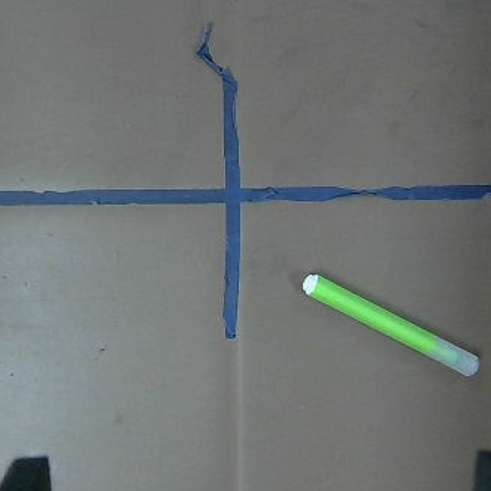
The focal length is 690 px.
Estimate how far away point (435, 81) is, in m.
0.473
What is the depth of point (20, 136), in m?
0.480
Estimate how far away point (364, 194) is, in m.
0.480
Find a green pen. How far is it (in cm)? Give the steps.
Location: (318, 287)
Endpoints: (304, 280), (477, 369)
Apparent span = √((477 − 304)² + (369 − 280)²) = 195 px
Physical span ≈ 13.5 cm
Depth = focal length × physical span / apparent span = 690 × 13.5 / 195 = 47.8 cm
